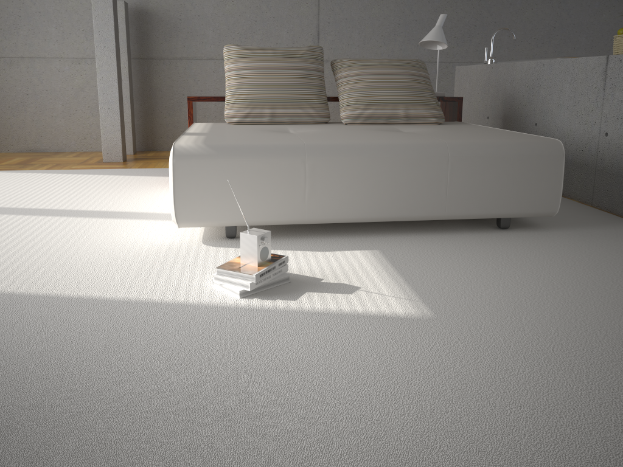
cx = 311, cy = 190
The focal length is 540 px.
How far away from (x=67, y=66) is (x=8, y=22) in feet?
2.51

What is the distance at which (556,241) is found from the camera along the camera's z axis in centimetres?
288

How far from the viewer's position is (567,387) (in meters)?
1.49

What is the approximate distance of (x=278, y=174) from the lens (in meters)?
2.77

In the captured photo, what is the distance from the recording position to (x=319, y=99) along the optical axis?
4.04 meters

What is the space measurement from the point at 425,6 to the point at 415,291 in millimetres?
5329

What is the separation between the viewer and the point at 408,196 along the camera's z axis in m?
2.89

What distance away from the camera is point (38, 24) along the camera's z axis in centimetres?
610

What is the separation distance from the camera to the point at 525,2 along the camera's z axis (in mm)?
6826

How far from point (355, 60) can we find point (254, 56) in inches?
31.5

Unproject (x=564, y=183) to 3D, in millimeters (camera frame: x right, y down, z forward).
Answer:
(1889, -49, 4019)

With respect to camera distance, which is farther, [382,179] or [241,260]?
[382,179]

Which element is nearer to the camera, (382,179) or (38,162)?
(382,179)

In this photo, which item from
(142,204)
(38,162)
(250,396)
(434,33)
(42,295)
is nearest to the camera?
(250,396)

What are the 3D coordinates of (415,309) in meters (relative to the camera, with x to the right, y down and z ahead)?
(0.39, 0.44, 2.00)

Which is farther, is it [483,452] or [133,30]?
[133,30]

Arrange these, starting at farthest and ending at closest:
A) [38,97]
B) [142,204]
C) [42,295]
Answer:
[38,97] → [142,204] → [42,295]

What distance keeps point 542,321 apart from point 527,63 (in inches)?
125

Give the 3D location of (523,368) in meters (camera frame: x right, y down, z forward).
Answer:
(0.63, 0.53, 1.59)

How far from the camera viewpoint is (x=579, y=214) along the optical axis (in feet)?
11.4

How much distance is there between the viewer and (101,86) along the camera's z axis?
5.43 m

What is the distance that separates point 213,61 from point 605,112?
4377 millimetres

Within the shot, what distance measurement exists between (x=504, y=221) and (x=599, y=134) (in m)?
1.13
